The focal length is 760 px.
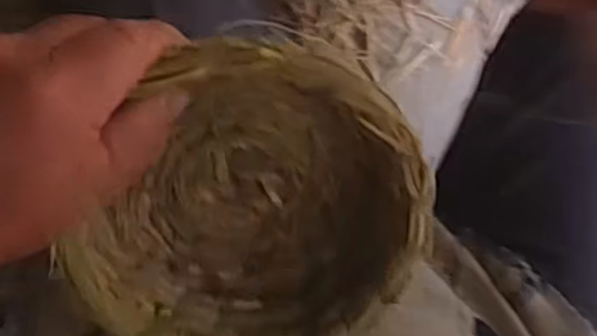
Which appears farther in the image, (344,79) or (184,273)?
(184,273)

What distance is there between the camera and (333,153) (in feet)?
1.243

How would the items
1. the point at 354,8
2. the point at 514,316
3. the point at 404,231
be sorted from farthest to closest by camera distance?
1. the point at 354,8
2. the point at 514,316
3. the point at 404,231

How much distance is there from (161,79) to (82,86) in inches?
1.37

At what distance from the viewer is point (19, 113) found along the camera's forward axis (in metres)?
0.269

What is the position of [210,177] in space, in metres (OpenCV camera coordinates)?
(-0.045, 0.005, 0.388)

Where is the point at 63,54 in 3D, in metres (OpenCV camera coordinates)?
(-0.085, -0.041, 0.280)

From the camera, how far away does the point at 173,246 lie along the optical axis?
0.394 meters

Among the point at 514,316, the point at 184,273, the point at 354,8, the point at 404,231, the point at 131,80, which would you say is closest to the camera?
the point at 131,80

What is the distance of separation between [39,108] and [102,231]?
0.110m

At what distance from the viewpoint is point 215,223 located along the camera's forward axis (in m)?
0.396

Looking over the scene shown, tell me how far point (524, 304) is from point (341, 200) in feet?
0.592

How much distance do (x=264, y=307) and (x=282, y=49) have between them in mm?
147

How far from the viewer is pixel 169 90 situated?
0.308m

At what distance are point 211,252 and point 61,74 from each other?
0.151 m

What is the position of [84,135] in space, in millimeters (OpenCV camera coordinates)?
(-80, -12, 288)

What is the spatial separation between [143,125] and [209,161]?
81 millimetres

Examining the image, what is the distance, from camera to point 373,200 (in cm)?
36.9

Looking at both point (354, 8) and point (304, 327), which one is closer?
point (304, 327)

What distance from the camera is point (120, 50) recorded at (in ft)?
0.959

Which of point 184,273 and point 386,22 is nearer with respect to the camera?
point 184,273

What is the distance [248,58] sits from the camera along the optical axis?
30.7cm

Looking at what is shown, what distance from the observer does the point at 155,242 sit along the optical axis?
390 mm
